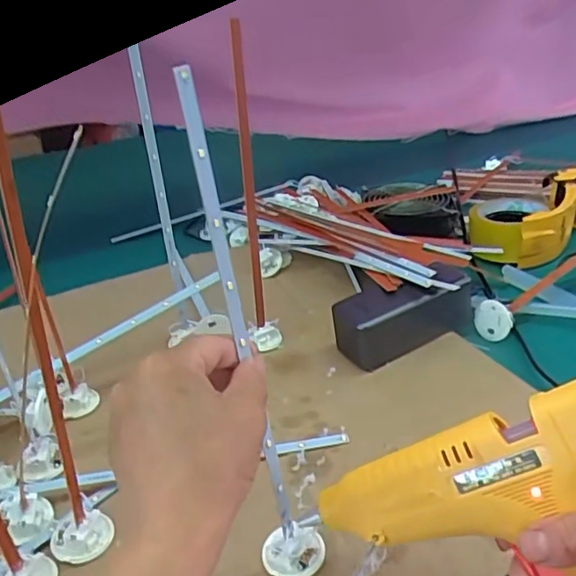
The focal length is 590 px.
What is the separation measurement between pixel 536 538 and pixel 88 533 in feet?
0.890

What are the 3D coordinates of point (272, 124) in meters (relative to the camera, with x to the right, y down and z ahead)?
(-0.029, -0.310, 1.123)

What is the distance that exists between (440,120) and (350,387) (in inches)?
33.95

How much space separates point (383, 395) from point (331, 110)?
678mm

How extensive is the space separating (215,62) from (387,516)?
2.345 ft

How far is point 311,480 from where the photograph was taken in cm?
42.3

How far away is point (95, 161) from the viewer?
0.922m

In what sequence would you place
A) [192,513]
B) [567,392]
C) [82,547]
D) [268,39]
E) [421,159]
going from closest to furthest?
1. [192,513]
2. [567,392]
3. [82,547]
4. [268,39]
5. [421,159]

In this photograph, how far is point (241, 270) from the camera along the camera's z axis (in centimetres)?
72.8

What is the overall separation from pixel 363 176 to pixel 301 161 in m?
0.135

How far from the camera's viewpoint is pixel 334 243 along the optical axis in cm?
67.4

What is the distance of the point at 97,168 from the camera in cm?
93.5

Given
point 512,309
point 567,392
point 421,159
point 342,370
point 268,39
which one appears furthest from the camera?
point 421,159

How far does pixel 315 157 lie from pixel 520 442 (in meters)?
0.888

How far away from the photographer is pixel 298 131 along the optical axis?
114.7 centimetres

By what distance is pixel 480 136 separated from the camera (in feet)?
3.960

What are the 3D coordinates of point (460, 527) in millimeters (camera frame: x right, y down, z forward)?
(90, 125, 310)

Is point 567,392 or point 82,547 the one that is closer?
point 567,392

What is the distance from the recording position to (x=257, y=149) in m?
1.075

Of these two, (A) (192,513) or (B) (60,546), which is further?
(B) (60,546)

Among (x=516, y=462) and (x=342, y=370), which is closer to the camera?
(x=516, y=462)

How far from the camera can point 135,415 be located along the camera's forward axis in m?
0.252

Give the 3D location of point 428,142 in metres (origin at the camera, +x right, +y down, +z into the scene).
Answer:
(0.264, -0.273, 1.113)
